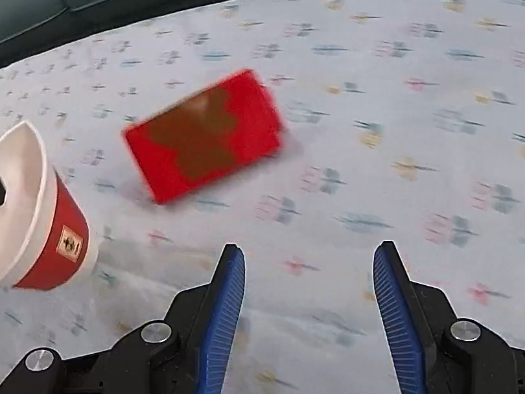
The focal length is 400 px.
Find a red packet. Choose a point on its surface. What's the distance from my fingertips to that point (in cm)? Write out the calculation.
Where the fingertips would meet: pixel (311, 268), depth: about 12.9 cm
Red packet: pixel (227, 126), depth: about 23.3 cm
Ahead = object depth - fingertip depth = 23.3 - 12.9 = 10.4 cm
Right of the fingertips: about -4.8 cm
Down from the fingertips: about -5.4 cm
Distance = sqrt(ahead^2 + right^2 + down^2) = sqrt(10.4^2 + (-4.8)^2 + (-5.4)^2) = 12.7 cm
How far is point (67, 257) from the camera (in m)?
0.175
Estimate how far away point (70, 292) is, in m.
0.234
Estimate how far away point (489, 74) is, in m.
0.238
